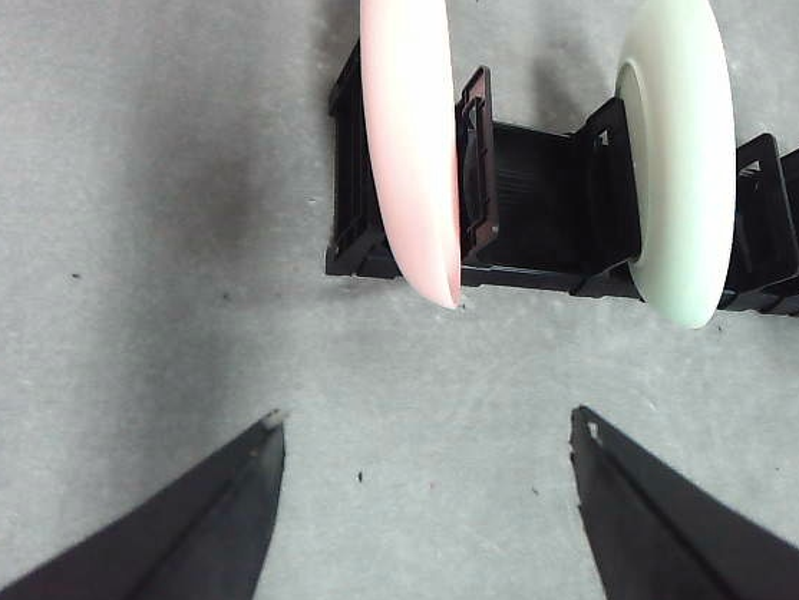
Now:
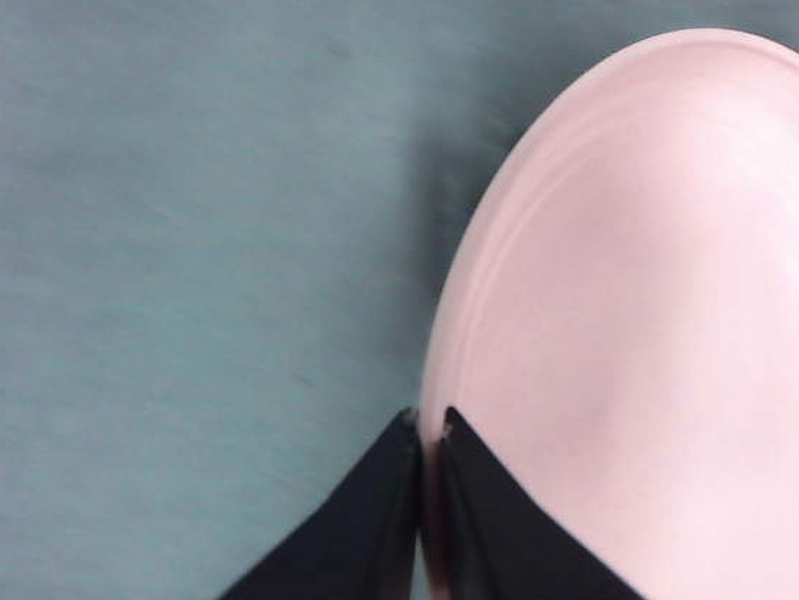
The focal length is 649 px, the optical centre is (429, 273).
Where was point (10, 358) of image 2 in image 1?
out of view
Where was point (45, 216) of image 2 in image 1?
out of view
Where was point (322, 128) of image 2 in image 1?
out of view
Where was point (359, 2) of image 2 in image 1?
out of view
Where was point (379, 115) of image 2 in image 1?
out of view
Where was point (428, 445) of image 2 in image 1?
on the gripper
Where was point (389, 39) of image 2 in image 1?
out of view
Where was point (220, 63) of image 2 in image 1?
out of view
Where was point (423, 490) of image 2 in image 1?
on the gripper
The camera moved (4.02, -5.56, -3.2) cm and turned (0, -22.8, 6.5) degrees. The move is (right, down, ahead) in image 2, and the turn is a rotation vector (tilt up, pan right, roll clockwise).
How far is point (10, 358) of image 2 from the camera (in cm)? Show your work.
Same point in image 1: out of view, so can't triangulate
Depth by eye ≈ 41.1 cm
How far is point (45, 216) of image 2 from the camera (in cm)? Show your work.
Same point in image 1: out of view, so can't triangulate
Depth by eye ≈ 44.3 cm
